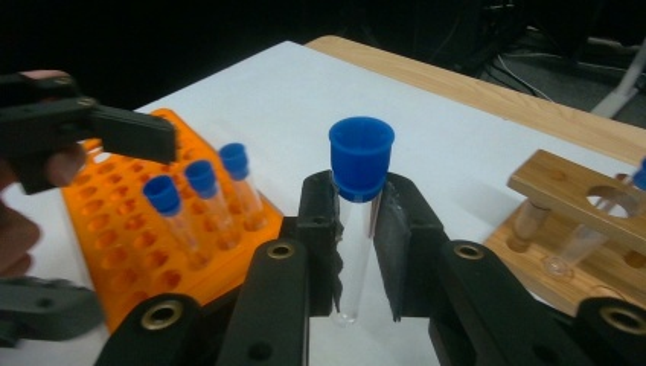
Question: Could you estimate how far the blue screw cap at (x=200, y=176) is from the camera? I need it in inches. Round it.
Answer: The depth is 7 in.

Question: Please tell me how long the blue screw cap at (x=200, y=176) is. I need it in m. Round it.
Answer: Roughly 0.02 m at its longest.

